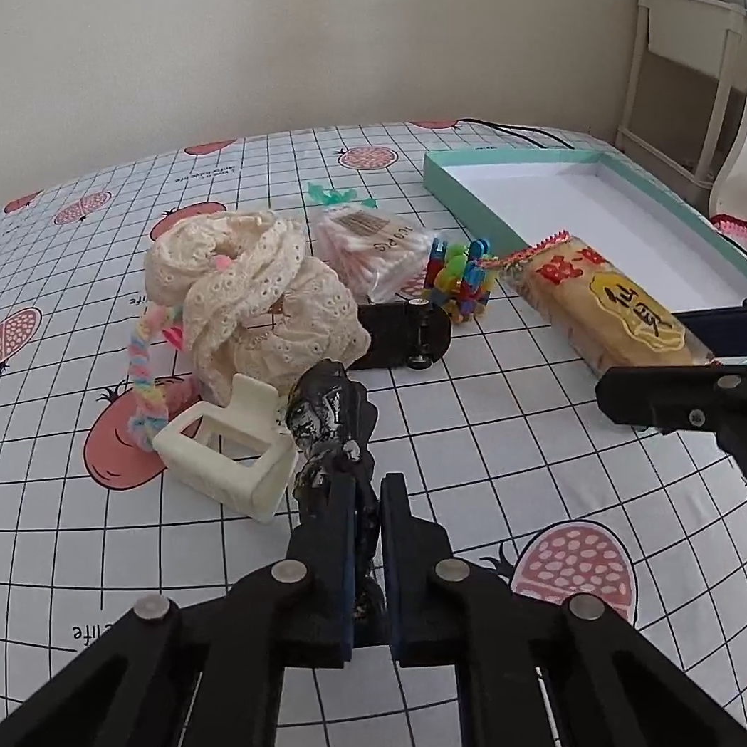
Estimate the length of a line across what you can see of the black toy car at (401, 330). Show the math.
Real span ≈ 3.3 cm
Endpoints: (401, 301), (402, 366)
Apparent span = √((402 - 401)² + (366 - 301)²) = 65 px
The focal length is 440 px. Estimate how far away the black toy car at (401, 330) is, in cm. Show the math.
Depth = focal length × real span / apparent span = 440 × 3.3 / 65 = 22.3 cm
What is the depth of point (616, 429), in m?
0.197
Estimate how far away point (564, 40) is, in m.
0.464
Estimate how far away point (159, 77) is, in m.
0.445
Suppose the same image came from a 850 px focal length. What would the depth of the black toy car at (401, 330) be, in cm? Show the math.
Depth = focal length × real span / apparent span = 850 × 3.3 / 65 = 43.2 cm
